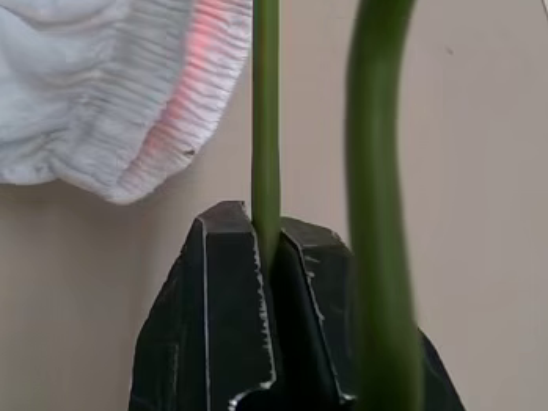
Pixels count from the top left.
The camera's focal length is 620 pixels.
For this image, determine the depth of the point at (x=295, y=303). I need it in mm.
Maybe 70 mm.
Between the point at (x=264, y=247) and the point at (x=241, y=248), what's the distance (mm)?
approx 6 mm
Please compute the straight-line distance between the point at (x=258, y=342) and the point at (x=295, y=303). I need it in mm.
~9 mm
What is the distance between the point at (x=242, y=273) and the point at (x=336, y=317), measured point to point (mm)?
About 11 mm apart.
